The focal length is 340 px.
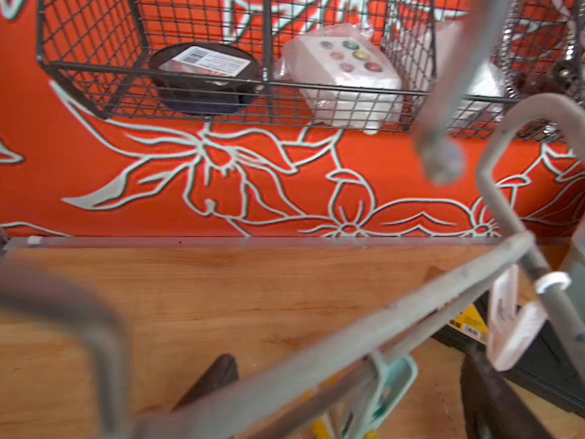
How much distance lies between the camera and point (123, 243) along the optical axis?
543 mm

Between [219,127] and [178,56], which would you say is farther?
[219,127]

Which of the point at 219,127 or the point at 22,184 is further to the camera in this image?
the point at 22,184

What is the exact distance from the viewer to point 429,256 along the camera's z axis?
0.51 metres

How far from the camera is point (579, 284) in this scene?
0.40 metres

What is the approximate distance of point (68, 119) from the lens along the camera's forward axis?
42.7cm

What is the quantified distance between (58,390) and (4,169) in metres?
0.26

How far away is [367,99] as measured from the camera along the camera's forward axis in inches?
9.12

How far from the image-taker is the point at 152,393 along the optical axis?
1.320 ft

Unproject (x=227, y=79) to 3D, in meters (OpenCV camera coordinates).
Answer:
(-0.046, -0.097, 0.252)

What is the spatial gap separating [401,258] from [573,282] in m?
0.23

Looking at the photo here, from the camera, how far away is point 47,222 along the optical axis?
538mm

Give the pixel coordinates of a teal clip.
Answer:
(385,387)

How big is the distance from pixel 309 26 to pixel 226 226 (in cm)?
30.3

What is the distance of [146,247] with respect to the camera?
523 millimetres

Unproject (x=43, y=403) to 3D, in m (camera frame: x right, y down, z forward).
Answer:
(-0.237, 0.164, 0.401)

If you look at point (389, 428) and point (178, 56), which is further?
point (389, 428)

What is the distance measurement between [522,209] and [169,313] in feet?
1.77
